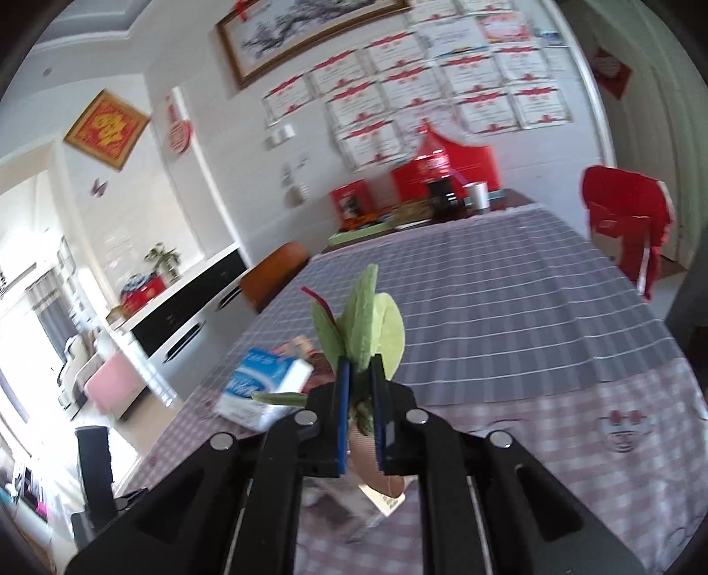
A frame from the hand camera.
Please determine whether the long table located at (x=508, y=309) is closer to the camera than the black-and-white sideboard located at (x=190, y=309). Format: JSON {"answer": true}
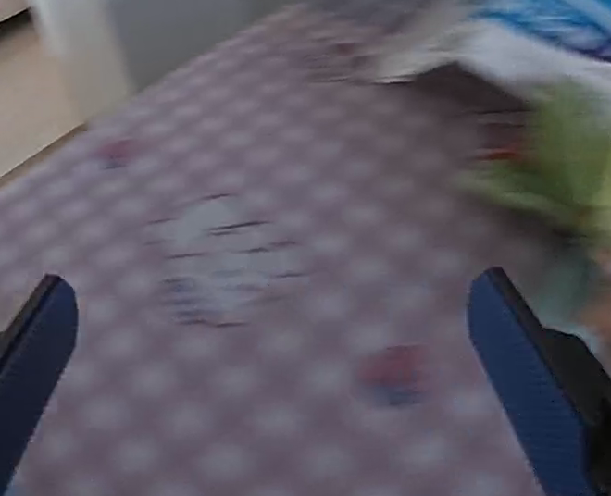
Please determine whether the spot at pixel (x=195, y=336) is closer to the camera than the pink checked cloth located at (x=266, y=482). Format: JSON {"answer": false}
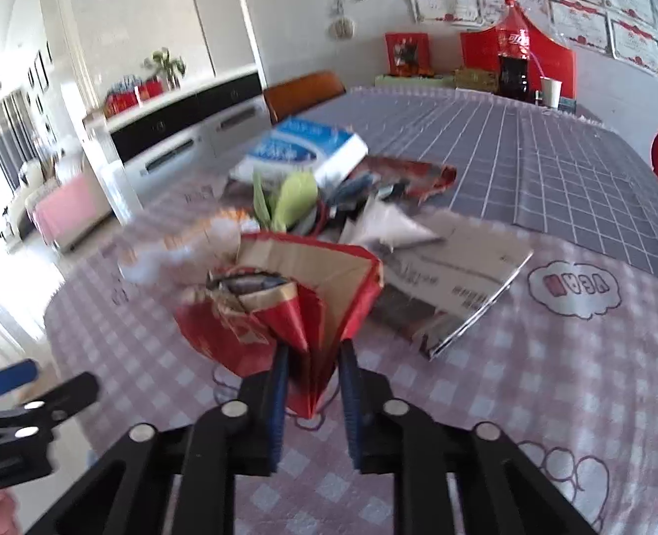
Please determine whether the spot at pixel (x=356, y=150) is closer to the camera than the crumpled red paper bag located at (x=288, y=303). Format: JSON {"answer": false}
